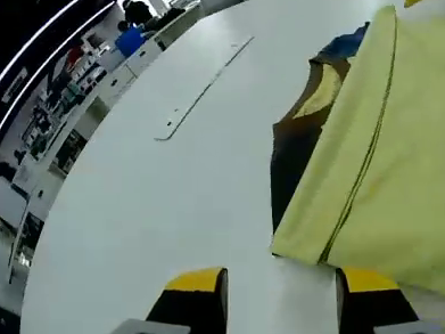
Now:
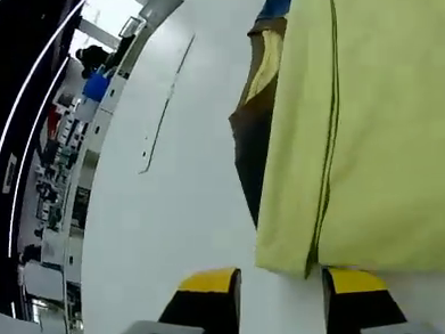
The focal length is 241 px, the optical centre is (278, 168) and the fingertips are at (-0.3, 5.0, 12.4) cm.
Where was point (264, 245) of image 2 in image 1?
[284, 237]
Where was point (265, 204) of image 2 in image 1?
[294, 205]
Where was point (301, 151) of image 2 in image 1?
[333, 172]
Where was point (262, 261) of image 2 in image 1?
[279, 250]
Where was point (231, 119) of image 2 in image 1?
[275, 126]
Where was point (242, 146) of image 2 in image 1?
[279, 152]
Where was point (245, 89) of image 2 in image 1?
[295, 106]
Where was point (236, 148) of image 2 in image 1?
[273, 152]
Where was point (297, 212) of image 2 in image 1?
[320, 218]
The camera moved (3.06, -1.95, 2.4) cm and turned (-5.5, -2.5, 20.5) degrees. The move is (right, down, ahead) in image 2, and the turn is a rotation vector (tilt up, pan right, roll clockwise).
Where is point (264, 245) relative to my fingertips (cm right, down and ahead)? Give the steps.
In image 1: (284, 237)
Lens distortion: small
Corrected for the turn = (284, 237) rotated by (5.5, 2.5, -20.5) degrees = (313, 205)
Parallax in x = 313 - 264 = 49 px
Pixels from centre = 313 - 278 = 35 px
Depth = (focal length * move right - pixels from centre * move ahead) / parallax = (241 * 3.06 - 35 * 2.4) / 49 = (737.46 - 84) / 49 = 653.46 / 49 = 13.3 cm
Right of the camera ~ -0.8 cm
Down from the camera ~ 4.5 cm
From the fingertips = (right, down, depth) - fingertips = (-0.8, 4.5, 13.3) - (-0.3, 5.0, 12.4) = (-0.5, -0.5, 0.9) cm
Between the fingers? maybe
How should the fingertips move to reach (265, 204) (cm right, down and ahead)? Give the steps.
In image 1: (294, 205)
Lens distortion: small
Corrected for the turn = (294, 205) rotated by (5.5, 2.5, -20.5) degrees = (312, 172)
Parallax in x = 312 - 265 = 47 px
Pixels from centre = 312 - 278 = 34 px
Depth = (focal length * move right - pixels from centre * move ahead) / parallax = (241 * 3.06 - 34 * 2.4) / 47 = (737.46 - 81.6) / 47 = 655.86 / 47 = 14.0 cm
Right of the camera = (x - centre x) * depth / focal length = (265 - 278) * 14.0 / 241 = -0.8 cm
Down from the camera = (y - centre y) * depth / focal length = (204 - 168) * 14.0 / 241 = 2.1 cm
From the fingertips = (right, down, depth) - fingertips = (-0.8, 2.1, 14.0) - (-0.3, 5.0, 12.4) = (-0.5, -2.9, 1.6) cm
Between the fingers? no
